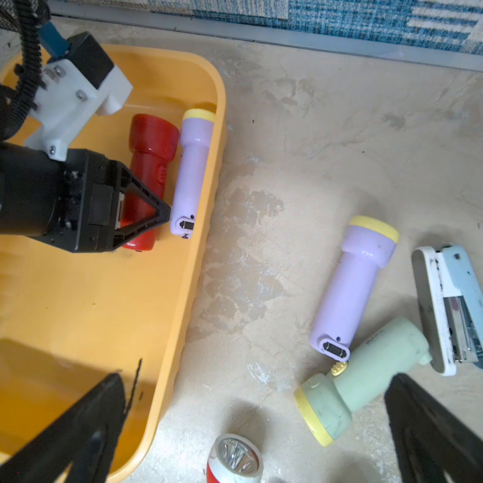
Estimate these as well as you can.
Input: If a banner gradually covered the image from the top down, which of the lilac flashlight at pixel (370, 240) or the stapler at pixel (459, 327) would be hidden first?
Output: the lilac flashlight
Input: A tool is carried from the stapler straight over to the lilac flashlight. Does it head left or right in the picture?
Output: left
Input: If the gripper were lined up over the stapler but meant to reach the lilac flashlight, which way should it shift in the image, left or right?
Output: left
